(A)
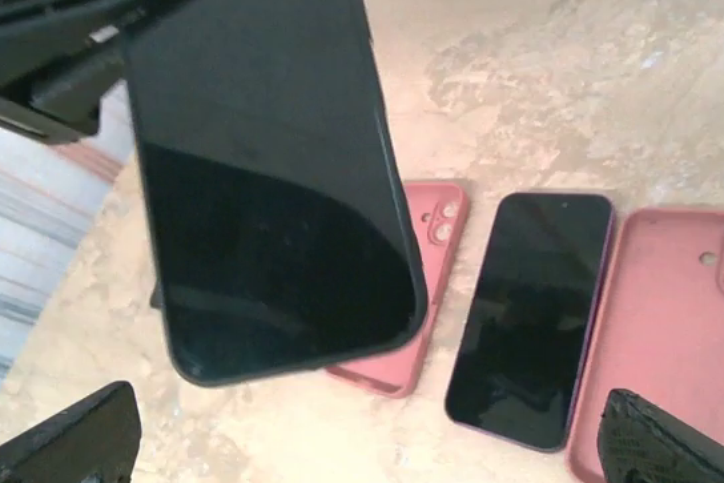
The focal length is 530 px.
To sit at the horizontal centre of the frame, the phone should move left.
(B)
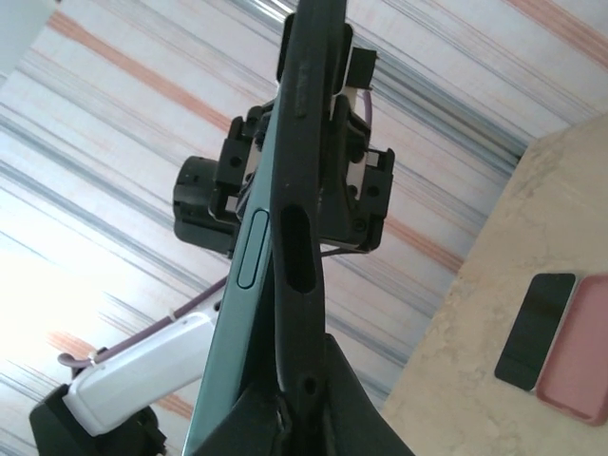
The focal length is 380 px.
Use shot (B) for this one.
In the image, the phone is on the right.
